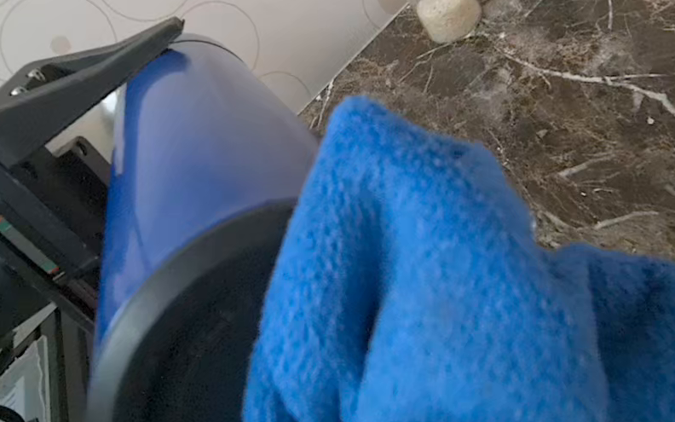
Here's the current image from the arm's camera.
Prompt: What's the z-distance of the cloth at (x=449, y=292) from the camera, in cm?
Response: 7.4 centimeters

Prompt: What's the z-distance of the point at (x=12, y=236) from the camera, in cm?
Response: 23.8 centimeters

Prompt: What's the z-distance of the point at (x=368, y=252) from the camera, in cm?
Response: 8.5 centimeters

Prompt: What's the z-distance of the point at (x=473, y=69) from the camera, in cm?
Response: 54.0 centimeters

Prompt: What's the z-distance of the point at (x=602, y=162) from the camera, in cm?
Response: 40.6 centimeters

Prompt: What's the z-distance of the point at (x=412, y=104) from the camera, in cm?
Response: 56.8 centimeters

